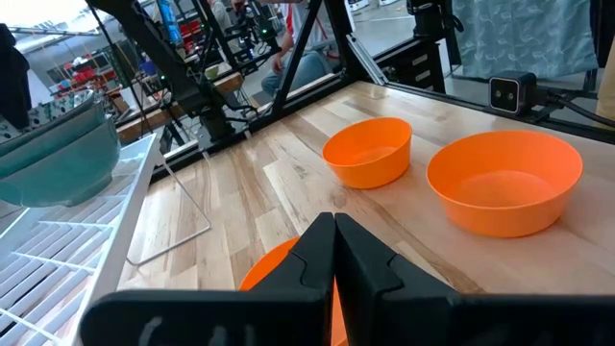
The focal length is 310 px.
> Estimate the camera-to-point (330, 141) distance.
About 447 millimeters.
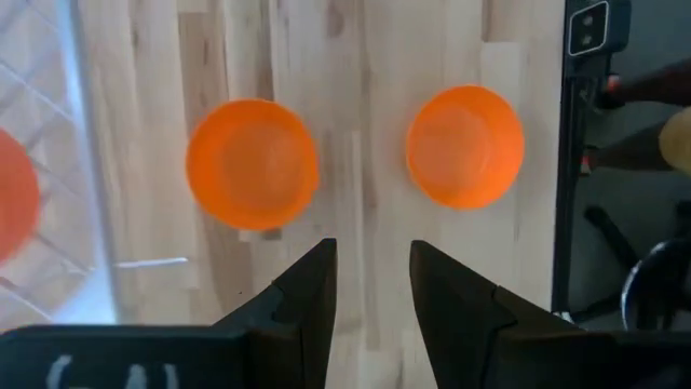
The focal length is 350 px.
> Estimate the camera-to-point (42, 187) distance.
About 341 millimeters.
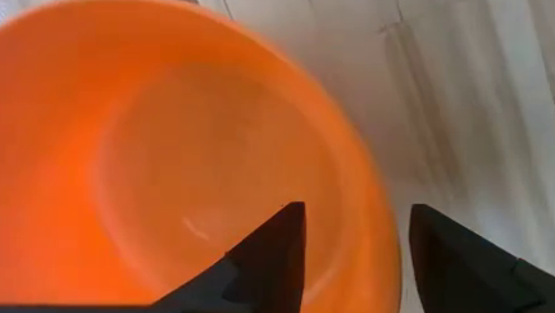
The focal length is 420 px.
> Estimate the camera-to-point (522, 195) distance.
About 119 millimeters.
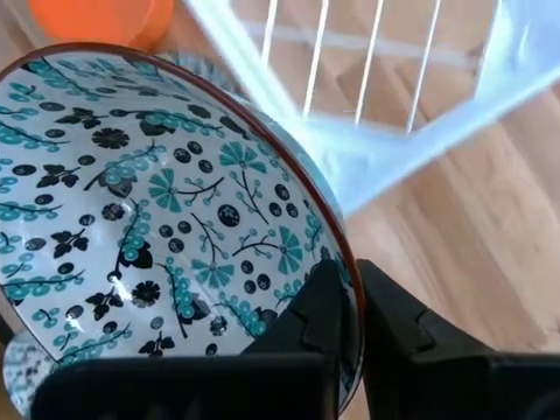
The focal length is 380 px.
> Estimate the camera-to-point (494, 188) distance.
About 293 millimeters.
